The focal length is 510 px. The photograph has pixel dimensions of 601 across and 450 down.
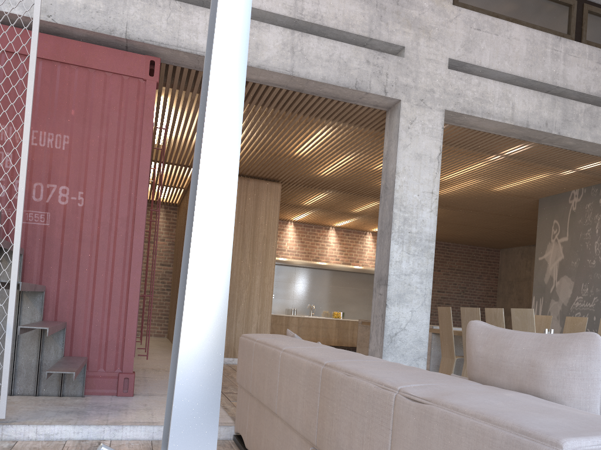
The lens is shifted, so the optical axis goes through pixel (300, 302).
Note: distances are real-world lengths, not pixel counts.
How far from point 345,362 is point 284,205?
9438 mm

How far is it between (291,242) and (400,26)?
8.10 metres

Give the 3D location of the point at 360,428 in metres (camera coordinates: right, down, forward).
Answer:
(0.20, 0.42, 1.72)

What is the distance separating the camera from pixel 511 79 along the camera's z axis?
588 centimetres

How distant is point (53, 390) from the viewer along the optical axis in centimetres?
436

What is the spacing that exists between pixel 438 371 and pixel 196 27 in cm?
541

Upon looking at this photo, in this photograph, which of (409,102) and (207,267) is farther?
(409,102)

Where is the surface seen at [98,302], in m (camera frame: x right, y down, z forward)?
(-1.80, 0.00, 4.57)

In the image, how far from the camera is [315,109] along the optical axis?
231 inches

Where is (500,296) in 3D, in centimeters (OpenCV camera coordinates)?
(584, -17, 1505)

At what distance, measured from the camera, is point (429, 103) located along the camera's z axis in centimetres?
544

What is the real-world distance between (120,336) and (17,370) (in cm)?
85

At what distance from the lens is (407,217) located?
17.6 ft

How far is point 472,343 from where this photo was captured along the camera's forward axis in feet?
5.74

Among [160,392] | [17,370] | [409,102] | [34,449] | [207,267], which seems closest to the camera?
[207,267]

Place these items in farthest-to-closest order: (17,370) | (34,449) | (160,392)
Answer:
1. (160,392)
2. (17,370)
3. (34,449)

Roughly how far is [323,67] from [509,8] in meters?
2.52

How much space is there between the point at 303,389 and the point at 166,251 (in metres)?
10.6

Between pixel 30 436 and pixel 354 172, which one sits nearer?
pixel 30 436

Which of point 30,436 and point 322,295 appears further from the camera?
point 322,295

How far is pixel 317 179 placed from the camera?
877 centimetres

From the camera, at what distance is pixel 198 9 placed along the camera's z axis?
15.4ft

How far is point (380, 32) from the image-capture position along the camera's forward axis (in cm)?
526
